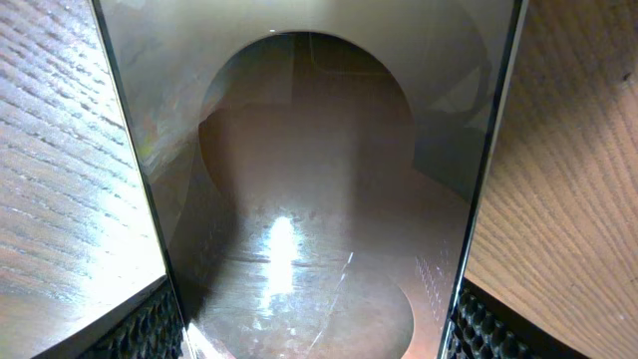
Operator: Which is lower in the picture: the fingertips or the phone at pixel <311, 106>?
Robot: the fingertips
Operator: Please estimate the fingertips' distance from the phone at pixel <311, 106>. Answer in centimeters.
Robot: 5.7 centimeters
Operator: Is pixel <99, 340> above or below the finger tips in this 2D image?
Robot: below
